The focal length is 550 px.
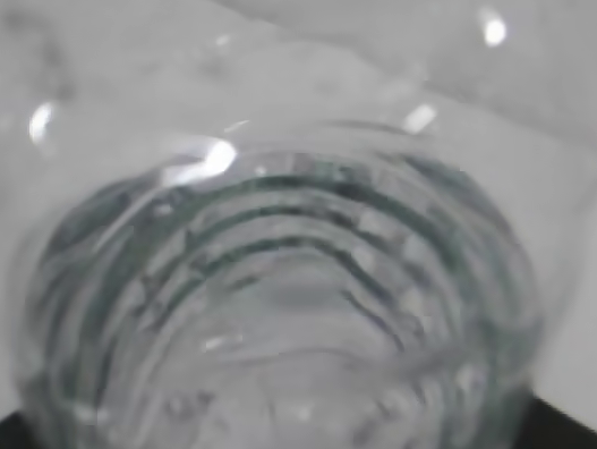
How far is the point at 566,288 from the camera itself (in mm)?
292

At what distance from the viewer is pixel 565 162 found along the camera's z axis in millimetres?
388

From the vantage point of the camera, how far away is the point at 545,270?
0.303m

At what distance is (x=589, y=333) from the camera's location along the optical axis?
0.269m

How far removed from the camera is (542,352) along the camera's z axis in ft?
0.854

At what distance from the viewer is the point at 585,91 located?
41.3 centimetres

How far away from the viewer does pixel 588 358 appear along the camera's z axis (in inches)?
10.13

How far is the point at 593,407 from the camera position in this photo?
238 millimetres

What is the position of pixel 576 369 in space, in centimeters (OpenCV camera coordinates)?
(12.2, 6.3, 25.3)

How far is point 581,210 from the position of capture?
0.346 metres
